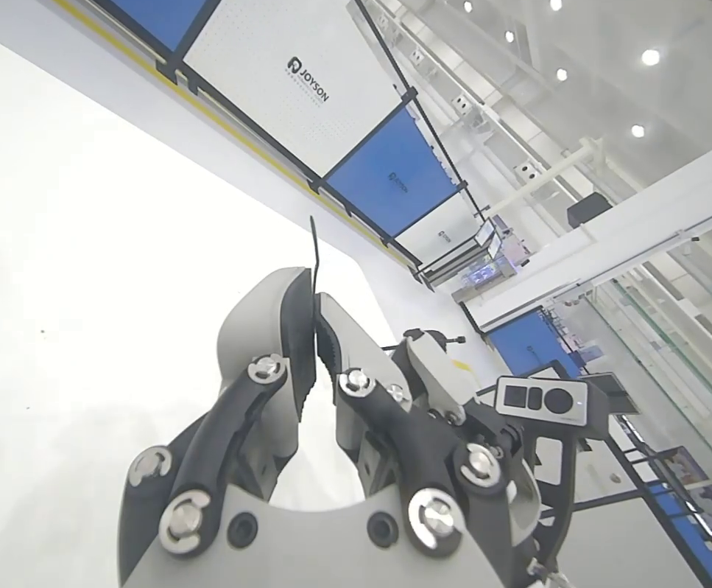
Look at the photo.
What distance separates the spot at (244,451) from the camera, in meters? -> roughly 0.076 m
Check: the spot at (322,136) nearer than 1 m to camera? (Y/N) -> N
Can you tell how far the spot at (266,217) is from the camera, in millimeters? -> roughly 514 mm
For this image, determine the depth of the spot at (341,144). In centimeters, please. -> roughly 212.3 cm
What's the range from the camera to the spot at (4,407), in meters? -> roughly 0.155 m
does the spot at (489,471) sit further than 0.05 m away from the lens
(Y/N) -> Y
